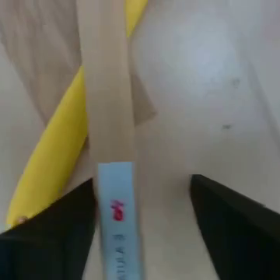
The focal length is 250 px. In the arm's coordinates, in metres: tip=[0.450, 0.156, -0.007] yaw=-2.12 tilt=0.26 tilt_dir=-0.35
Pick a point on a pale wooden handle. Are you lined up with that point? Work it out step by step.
Pale wooden handle: at (106, 116)
Going straight down, the gripper lands at: (146, 181)
Offset right in the picture ≈ -0.016 m
Offset up in the picture ≈ 0.029 m
Picture right, in the arm's axes = (cos(yaw), sin(yaw)) = (cos(-2.12), sin(-2.12)) = (-0.522, -0.853)
Picture up, in the arm's axes = (-sin(yaw), cos(yaw)) = (0.853, -0.522)
Move = offset right * picture right + offset up * picture up = -0.016 * (-0.522, -0.853) + 0.029 * (0.853, -0.522) = (0.033, -0.001) m
Goal = tip + move = (0.450, 0.156) + (0.033, -0.001) = (0.483, 0.155) m
Distance to move = sqrt(0.033^2 + (-0.001)^2) = 0.033 m
Lined up (within 0.02 m)? 0.033 >= 0.02, so no
